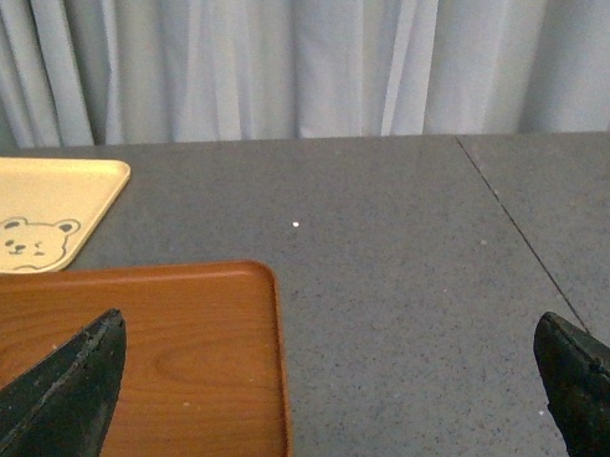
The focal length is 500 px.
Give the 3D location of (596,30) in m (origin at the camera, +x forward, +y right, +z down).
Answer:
(0.645, 0.381, -0.259)

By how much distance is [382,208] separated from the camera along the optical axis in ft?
1.882

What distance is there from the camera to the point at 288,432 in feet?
1.101

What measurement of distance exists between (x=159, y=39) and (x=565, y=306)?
0.558m

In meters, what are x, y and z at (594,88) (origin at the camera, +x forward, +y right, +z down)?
(0.692, 0.404, -0.196)

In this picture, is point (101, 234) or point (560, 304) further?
point (101, 234)

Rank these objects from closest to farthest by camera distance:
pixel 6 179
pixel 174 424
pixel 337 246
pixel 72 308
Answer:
pixel 174 424, pixel 72 308, pixel 337 246, pixel 6 179

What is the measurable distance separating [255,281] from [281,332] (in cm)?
7.6

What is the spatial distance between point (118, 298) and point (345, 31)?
0.413 m

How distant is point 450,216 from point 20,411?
1.746 ft

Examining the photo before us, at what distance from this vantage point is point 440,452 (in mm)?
332

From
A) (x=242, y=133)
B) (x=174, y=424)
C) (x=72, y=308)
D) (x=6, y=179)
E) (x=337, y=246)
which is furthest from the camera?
(x=242, y=133)

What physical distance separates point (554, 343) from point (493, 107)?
68.9 centimetres

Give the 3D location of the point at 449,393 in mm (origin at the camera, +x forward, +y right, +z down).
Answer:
(370, 106, 121)

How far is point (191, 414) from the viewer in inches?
13.78

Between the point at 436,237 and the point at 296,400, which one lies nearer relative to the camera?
the point at 296,400

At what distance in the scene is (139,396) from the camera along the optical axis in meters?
0.362

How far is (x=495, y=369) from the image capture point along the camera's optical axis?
0.388 meters

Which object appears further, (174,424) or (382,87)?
(382,87)

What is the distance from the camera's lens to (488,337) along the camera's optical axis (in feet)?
1.359

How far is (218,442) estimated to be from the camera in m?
0.333

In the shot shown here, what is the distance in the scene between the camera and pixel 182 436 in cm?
33.7

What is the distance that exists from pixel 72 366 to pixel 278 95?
655 millimetres
